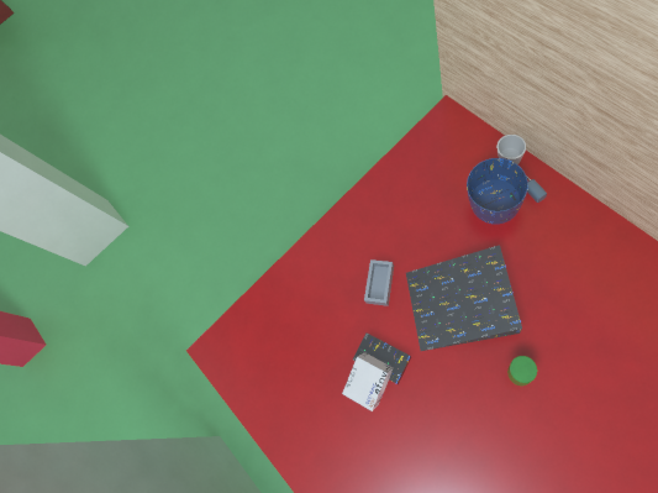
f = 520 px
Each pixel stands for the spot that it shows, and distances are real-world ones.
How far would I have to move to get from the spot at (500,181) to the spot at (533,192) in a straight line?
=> approx. 7.5cm
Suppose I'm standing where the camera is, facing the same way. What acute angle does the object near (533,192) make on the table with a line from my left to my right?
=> approx. 59 degrees
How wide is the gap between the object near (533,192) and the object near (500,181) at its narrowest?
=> approx. 1.0cm
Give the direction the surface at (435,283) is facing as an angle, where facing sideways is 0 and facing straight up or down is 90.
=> approx. 73 degrees
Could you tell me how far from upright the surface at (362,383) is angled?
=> approx. 68 degrees
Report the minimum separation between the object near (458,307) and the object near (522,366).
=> approx. 4.6cm
